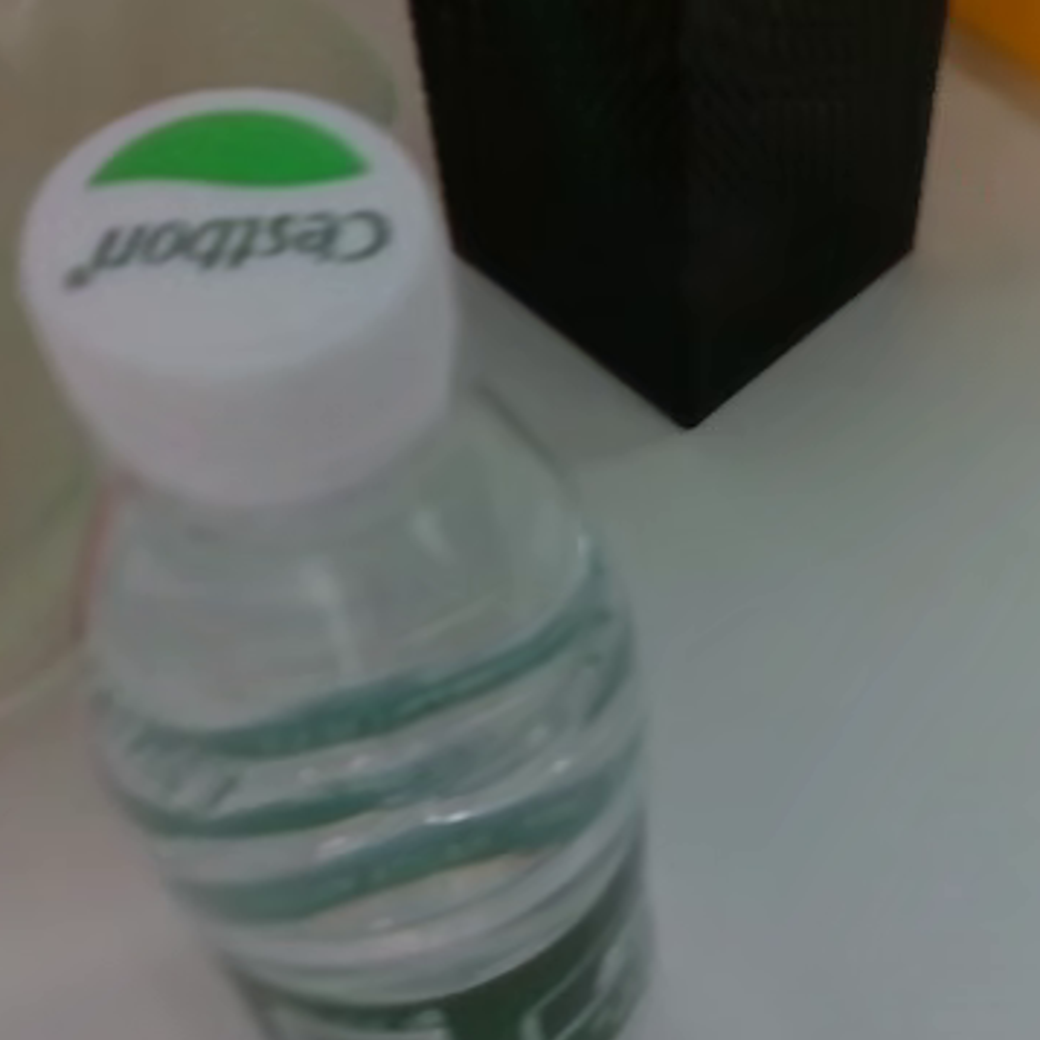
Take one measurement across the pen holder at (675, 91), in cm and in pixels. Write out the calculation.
Real size ≈ 9.5 cm
Opposite edges: (431, 129), (928, 129)
Apparent size = 928 - 431 = 497 px
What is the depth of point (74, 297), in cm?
13.5
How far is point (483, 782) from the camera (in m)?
0.18
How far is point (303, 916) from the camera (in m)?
0.19
